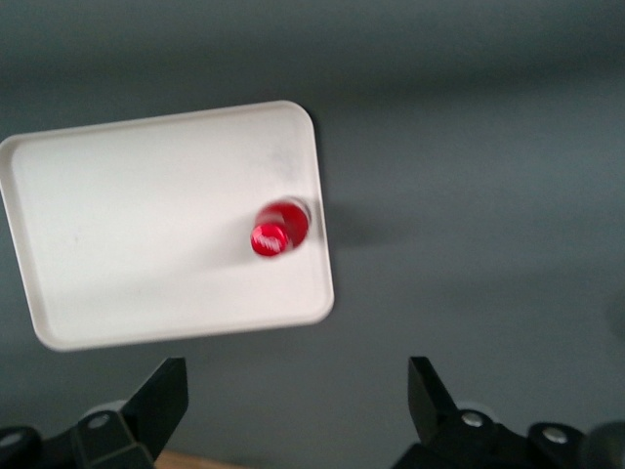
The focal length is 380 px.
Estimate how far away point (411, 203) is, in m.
0.46
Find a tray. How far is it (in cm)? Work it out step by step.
Pixel: (118, 205)
Edges: (13, 246), (323, 209)
Apparent size = sqrt((323 - 13)^2 + (246 - 209)^2) = 312 px
Physical size ≈ 38.6 cm
Depth = focal length * physical size / apparent size = 380 * 38.6 / 312 = 47.0 cm
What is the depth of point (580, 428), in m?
0.50
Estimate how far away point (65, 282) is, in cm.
47.1
